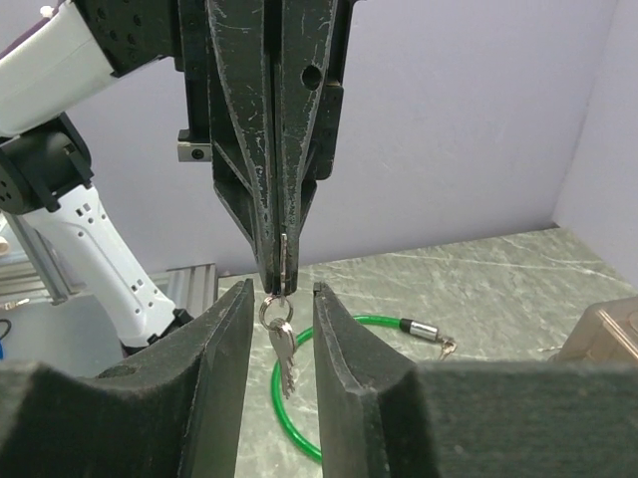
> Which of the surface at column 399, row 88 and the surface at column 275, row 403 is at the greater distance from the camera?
The surface at column 399, row 88.
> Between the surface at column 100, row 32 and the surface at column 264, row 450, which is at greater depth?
The surface at column 264, row 450.
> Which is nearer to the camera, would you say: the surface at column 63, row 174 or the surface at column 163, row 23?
The surface at column 163, row 23.
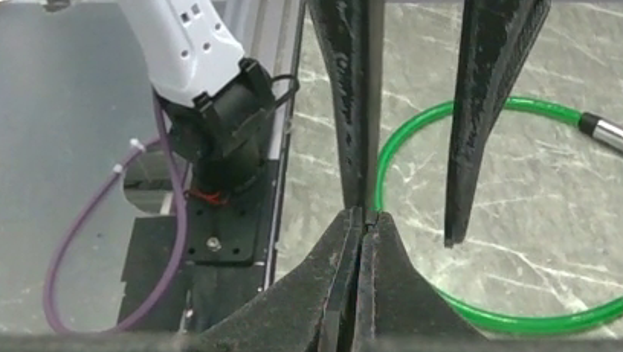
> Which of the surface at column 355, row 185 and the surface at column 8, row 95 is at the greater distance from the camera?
The surface at column 8, row 95.
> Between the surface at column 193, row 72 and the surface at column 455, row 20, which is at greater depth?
The surface at column 455, row 20.
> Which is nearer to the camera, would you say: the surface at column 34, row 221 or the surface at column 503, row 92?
The surface at column 503, row 92.
